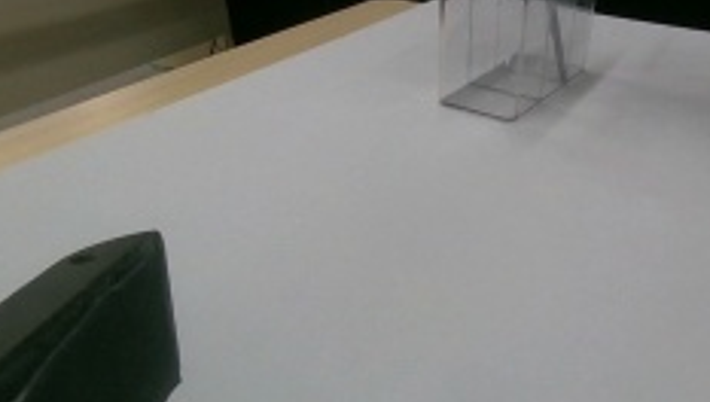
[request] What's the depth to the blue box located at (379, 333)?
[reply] I don't see a blue box.
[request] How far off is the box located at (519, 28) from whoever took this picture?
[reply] 39.2 cm.
